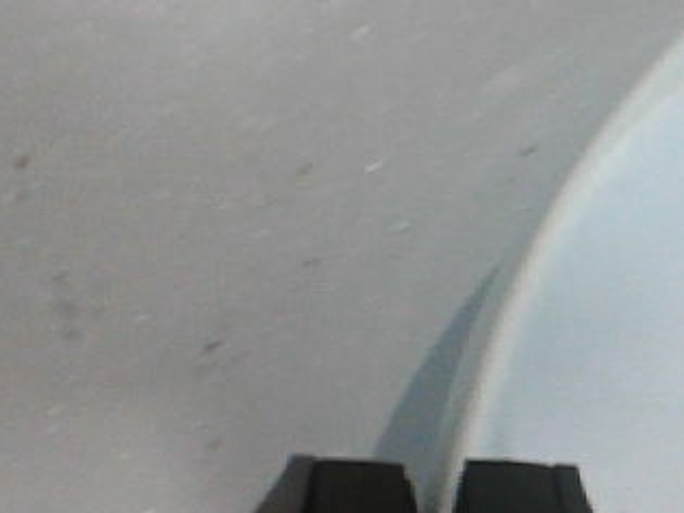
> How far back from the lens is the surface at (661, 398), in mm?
154
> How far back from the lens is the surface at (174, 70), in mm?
156
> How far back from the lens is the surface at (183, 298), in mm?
158
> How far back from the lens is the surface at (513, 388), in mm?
148
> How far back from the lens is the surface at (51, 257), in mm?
154
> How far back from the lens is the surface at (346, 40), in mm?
159
